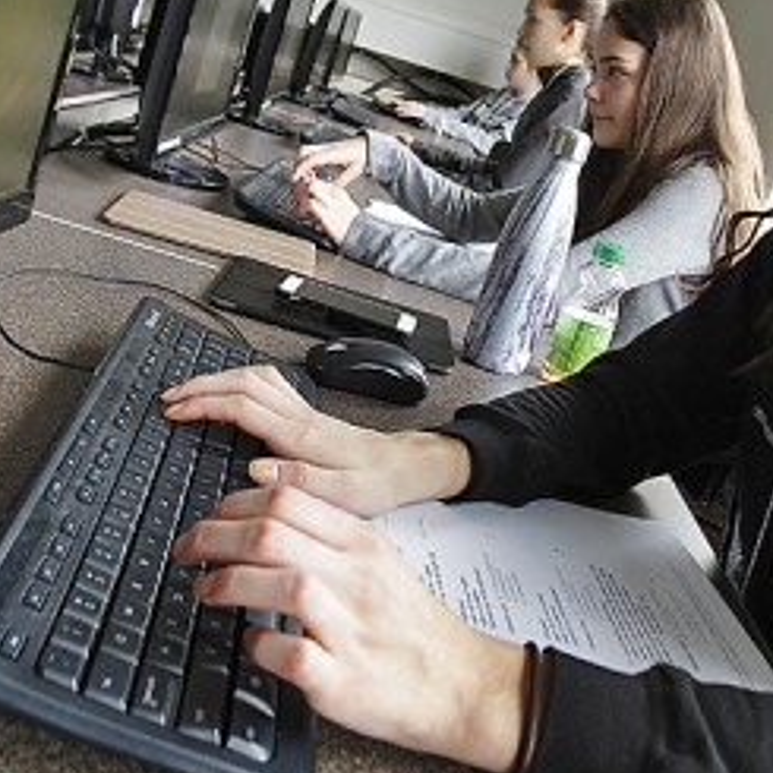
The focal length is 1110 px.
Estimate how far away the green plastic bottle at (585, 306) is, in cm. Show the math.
Edge pixels: (602, 241), (563, 378)
Physical size ≈ 16.3 cm
Size in pixels = √((602 − 563)² + (378 − 241)²) = 142 px
Distance = focal length × physical size / size in pixels = 1110 × 16.3 / 142 = 127.4 cm
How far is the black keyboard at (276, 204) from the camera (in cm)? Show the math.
Edge pixels: (281, 159), (328, 250)
Physical size ≈ 15.8 cm
Size in pixels = √((328 − 281)² + (250 − 159)²) = 102 px
Distance = focal length × physical size / size in pixels = 1110 × 15.8 / 102 = 171.9 cm
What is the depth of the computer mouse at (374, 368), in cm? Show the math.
Edge pixels: (306, 352), (428, 384)
Physical size ≈ 11.1 cm
Size in pixels = √((428 − 306)² + (384 − 352)²) = 126 px
Distance = focal length × physical size / size in pixels = 1110 × 11.1 / 126 = 97.8 cm
